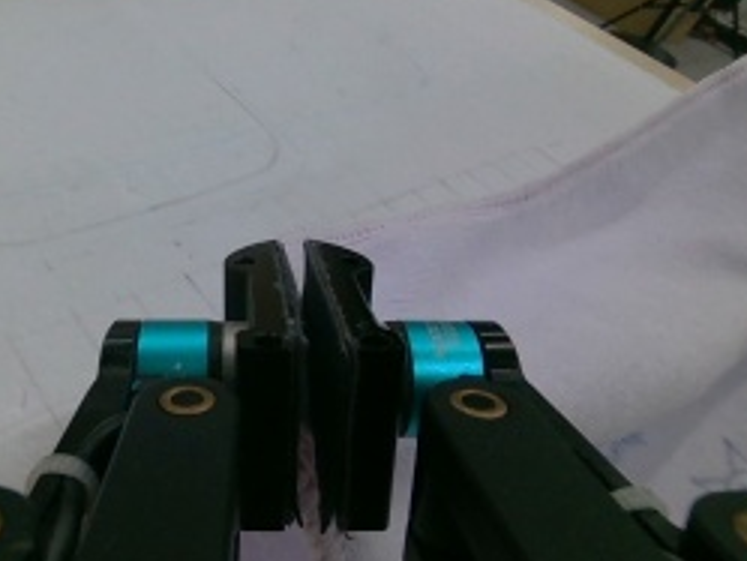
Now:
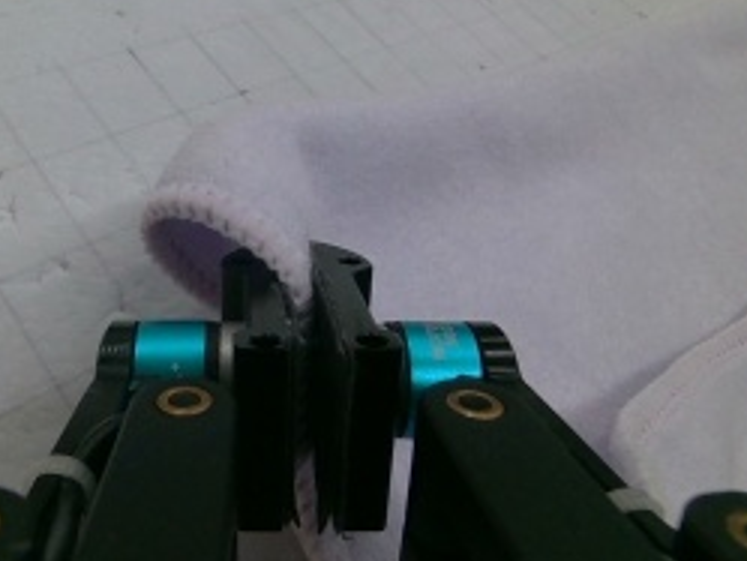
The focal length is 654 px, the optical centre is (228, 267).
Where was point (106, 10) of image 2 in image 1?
[166, 242]
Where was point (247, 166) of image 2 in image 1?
hidden
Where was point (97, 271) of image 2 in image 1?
hidden
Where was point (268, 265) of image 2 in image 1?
moved
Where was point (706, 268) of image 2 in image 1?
[684, 440]
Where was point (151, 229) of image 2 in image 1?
hidden
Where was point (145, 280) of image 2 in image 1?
hidden
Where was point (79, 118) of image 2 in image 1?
hidden
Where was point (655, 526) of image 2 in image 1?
on the gripper
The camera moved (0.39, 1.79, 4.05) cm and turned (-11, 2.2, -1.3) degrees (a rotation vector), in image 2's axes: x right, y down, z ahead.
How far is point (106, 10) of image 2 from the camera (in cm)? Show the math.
Match in image 1: (166, 242)
Lens distortion: small
Without the rotation = (166, 242) rotated by (11, -2.2, 1.3) degrees = (141, 112)
Parallax in y = 112 - 10 = 102 px
Pixels from centre = 112 - 267 = -155 px
Depth = (focal length · move down - pixels from centre · move ahead) / parallax = (654 · 1.79 - (-155) · 4.05) / 102 = (1170.66 - (-627.75)) / 102 = 1798.41 / 102 = 17.6 cm
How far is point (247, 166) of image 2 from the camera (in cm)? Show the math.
Match in image 1: hidden, so can't triangulate
Estimated depth ≈ 11.3 cm
